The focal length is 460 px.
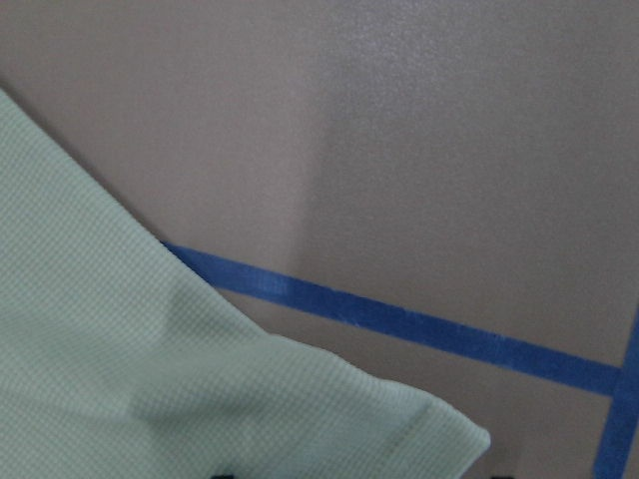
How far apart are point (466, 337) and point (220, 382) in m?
0.080

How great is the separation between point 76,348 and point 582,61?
7.52 inches

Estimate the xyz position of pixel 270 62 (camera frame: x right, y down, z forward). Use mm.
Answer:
(-17, -59, 154)

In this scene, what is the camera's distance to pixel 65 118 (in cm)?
15.6

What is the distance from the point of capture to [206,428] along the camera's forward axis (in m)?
0.144

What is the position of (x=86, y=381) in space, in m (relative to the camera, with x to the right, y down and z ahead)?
(-0.075, 0.046, 0.148)

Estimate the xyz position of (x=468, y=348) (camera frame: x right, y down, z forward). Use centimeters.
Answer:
(4.8, 3.6, 15.0)

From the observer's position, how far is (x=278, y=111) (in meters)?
0.154

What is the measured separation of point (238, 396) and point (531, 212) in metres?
0.110

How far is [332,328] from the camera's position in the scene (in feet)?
0.498

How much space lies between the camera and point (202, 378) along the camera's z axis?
142mm

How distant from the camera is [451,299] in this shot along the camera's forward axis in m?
0.151

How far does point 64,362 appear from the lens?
0.150 metres

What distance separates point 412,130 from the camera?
152mm

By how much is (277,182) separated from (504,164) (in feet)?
0.246

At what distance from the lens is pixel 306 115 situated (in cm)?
15.3

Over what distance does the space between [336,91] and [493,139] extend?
0.054m

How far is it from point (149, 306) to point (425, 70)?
0.392 ft
